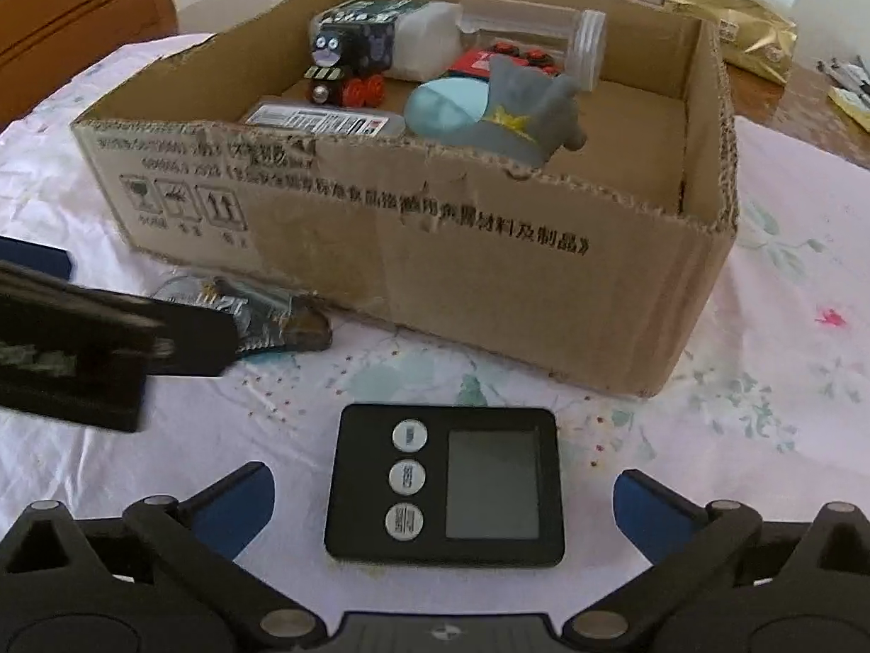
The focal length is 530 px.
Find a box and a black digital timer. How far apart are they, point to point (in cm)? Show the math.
Box: at (428, 237), depth ≈ 14.7 cm
Black digital timer: at (445, 486), depth ≈ 15.1 cm
Gap in the image plane ≈ 7.2 cm
Depth gap = 15.1 − 14.7 = 0.4 cm
Distance = √(gap in the image plane² + depth gap²) = √(7.2² + 0.4²) = 7.2 cm
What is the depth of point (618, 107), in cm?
28.2
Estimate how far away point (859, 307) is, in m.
0.202
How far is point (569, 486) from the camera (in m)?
0.157
